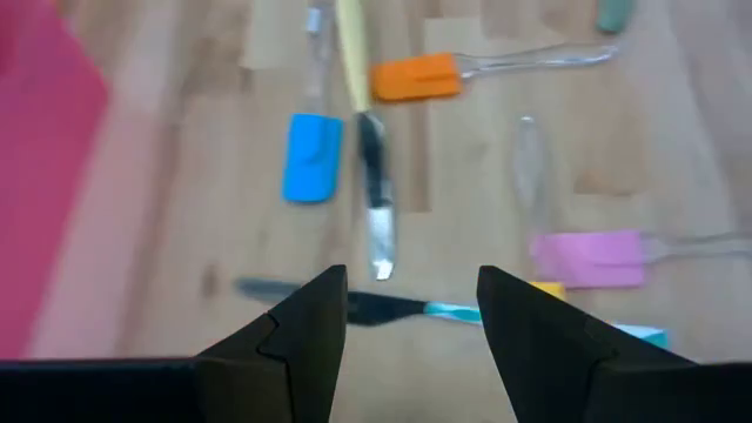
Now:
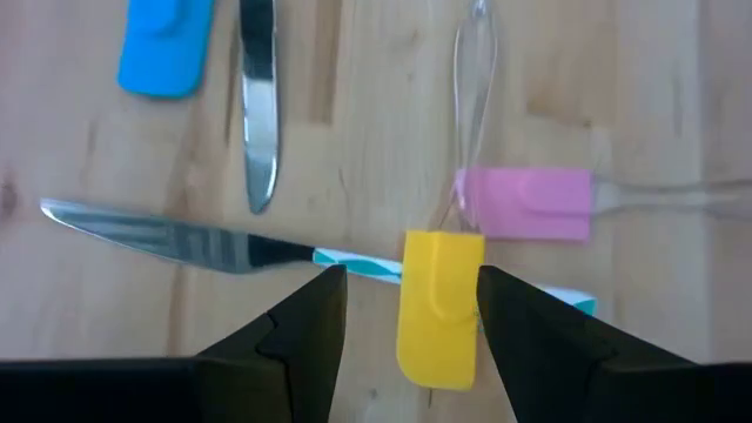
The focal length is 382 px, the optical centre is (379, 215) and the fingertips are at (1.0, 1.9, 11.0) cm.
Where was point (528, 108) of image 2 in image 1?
[577, 188]
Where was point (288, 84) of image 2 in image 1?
[395, 185]
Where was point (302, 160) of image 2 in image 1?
[411, 238]
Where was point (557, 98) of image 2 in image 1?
[599, 178]
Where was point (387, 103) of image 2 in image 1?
[468, 193]
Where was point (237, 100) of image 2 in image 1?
[360, 199]
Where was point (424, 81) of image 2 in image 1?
[495, 176]
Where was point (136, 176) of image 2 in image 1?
[294, 258]
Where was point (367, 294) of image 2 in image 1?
[471, 337]
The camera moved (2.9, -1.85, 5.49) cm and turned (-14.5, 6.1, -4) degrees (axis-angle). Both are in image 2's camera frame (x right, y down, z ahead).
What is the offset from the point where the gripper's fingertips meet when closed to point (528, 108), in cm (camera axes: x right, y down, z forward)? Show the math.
In image 1: (577, 188)
Lens distortion: small, but there's too little parallax to triangulate reliably
Depth by eye ≈ 17.5 cm
Right of the camera = (x - centre x) × depth / focal length = (528 - 379) × 17.5 / 382 = 6.8 cm
Down from the camera = (y - centre y) × depth / focal length = (108 - 215) × 17.5 / 382 = -4.9 cm
Offset = (right, down, depth) - fingertips = (6.8, -4.9, 17.5) - (1.0, 1.9, 11.0) = (5.8, -6.8, 6.5) cm
Between the fingers? no
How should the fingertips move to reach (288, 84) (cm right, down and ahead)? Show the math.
In image 1: (395, 185)
Lens distortion: small
Without the rotation = (395, 185) rotated by (14.5, -6.1, 4) degrees = (360, 83)
Shift in x = 360 - 288 = 72 px
Pixels from centre = 360 - 379 = -19 px
Depth = (focal length × move right - pixels from centre × move ahead) / shift = (382 × 2.9 - (-19) × 5.49) / 72 = (1107.8 - (-104.31)) / 72 = 1212.11 / 72 = 16.8 cm
Right of the camera = (x - centre x) × depth / focal length = (288 - 379) × 16.8 / 382 = -4.0 cm
Down from the camera = (y - centre y) × depth / focal length = (84 - 215) × 16.8 / 382 = -5.8 cm
Offset = (right, down, depth) - fingertips = (-4.0, -5.8, 16.8) - (1.0, 1.9, 11.0) = (-5.0, -7.7, 5.8) cm
Between the fingers? no
